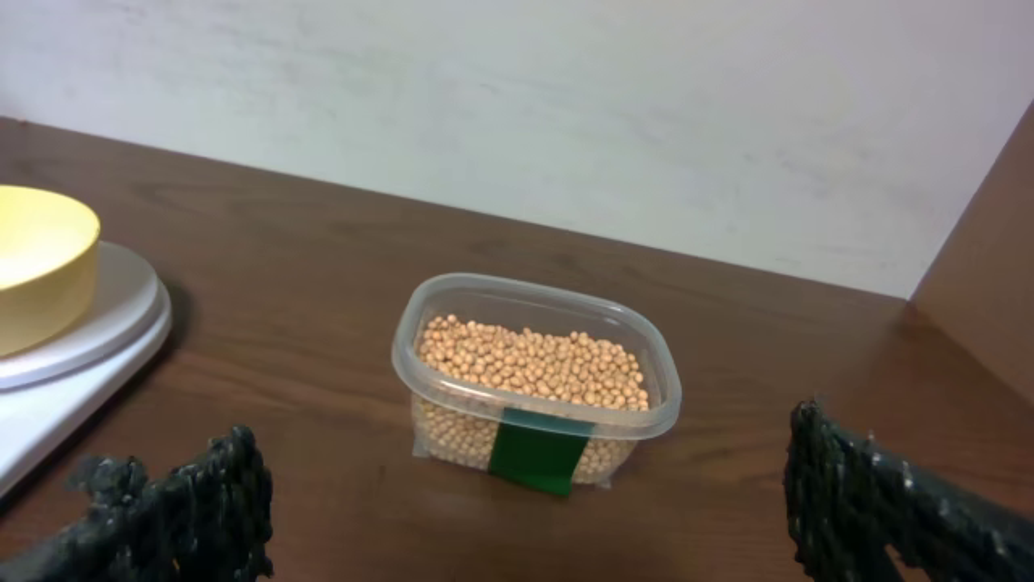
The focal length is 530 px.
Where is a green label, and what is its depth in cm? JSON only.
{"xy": [537, 453], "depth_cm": 27.6}
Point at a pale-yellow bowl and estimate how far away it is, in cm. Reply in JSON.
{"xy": [49, 223], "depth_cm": 30.1}
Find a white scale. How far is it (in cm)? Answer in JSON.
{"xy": [67, 374], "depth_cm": 26.9}
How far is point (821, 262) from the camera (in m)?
0.656
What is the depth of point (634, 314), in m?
0.343
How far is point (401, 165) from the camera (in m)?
0.599
